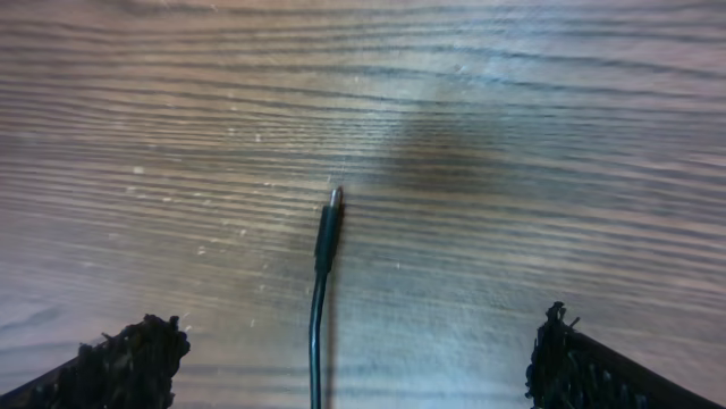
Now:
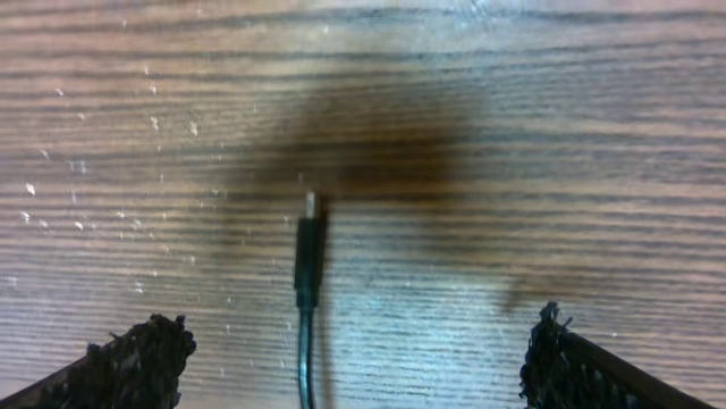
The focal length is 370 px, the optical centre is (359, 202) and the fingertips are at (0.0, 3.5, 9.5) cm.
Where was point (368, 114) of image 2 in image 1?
[380, 138]
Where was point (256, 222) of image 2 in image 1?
[293, 208]
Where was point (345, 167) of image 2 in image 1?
[362, 174]
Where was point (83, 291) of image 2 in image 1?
[159, 249]
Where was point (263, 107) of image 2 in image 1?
[308, 127]
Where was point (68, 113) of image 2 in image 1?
[173, 120]
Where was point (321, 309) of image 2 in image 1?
[333, 277]
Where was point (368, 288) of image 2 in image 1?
[369, 266]
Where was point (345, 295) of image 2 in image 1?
[352, 270]
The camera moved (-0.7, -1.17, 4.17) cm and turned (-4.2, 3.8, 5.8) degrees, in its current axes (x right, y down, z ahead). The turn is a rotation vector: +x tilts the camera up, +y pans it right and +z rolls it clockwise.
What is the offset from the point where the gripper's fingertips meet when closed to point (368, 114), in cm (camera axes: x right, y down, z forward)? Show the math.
Match in image 1: (380, 138)
Lens distortion: small
With the camera's turn undone = (380, 138) rotated by (4.2, -3.8, -5.8) degrees = (348, 109)
Shift in x = 348 - 368 = -20 px
Pixels from centre = 348 - 359 = -11 px
Depth = (focal length * move right - pixels from centre * move ahead) / shift = (370 * (-0.7) - (-11) * 4.17) / (-20) = (-259 - (-45.87)) / (-20) = -213.13 / (-20) = 10.7 cm
Right of the camera = (x - centre x) * depth / focal length = (368 - 359) * 10.7 / 370 = 0.3 cm
Down from the camera = (y - centre y) * depth / focal length = (114 - 202) * 10.7 / 370 = -2.5 cm
Offset = (right, down, depth) - fingertips = (0.3, -2.5, 10.7) - (0.0, 3.5, 9.5) = (0.3, -6.0, 1.2) cm
Between the fingers? no
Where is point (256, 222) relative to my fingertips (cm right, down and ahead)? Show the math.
Match in image 1: (293, 208)
Lens distortion: small
With the camera's turn undone = (293, 208) rotated by (4.2, -3.8, -5.8) degrees = (267, 189)
Shift in y = 189 - 222 = -33 px
Pixels from centre = 189 - 202 = -13 px
Depth = (focal length * move down - pixels from centre * move ahead) / shift = (370 * (-1.17) - (-13) * 4.17) / (-33) = (-432.9 - (-54.21)) / (-33) = -378.69 / (-33) = 11.5 cm
Right of the camera = (x - centre x) * depth / focal length = (256 - 359) * 11.5 / 370 = -3.2 cm
Down from the camera = (y - centre y) * depth / focal length = (222 - 202) * 11.5 / 370 = 0.6 cm
Offset = (right, down, depth) - fingertips = (-3.2, 0.6, 11.5) - (0.0, 3.5, 9.5) = (-3.2, -2.9, 2.0) cm
Between the fingers? no
